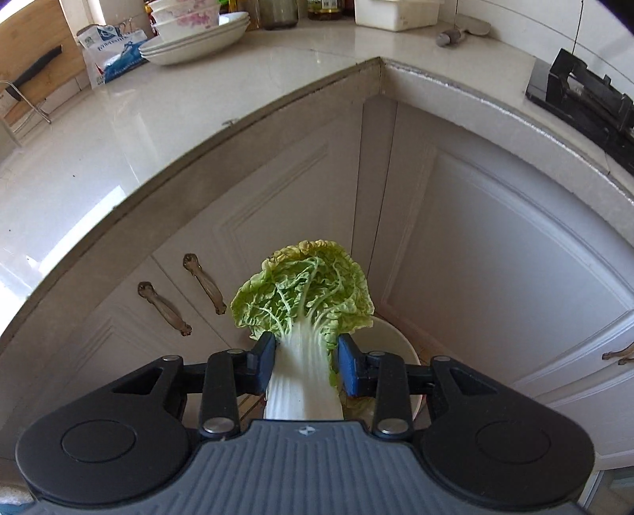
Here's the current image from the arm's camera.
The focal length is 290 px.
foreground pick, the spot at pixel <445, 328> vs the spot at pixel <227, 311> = The spot at pixel <227, 311>.
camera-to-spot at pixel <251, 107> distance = 0.212 m.
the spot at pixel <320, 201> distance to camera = 0.484 m.
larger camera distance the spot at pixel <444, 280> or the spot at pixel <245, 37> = The spot at pixel <444, 280>.
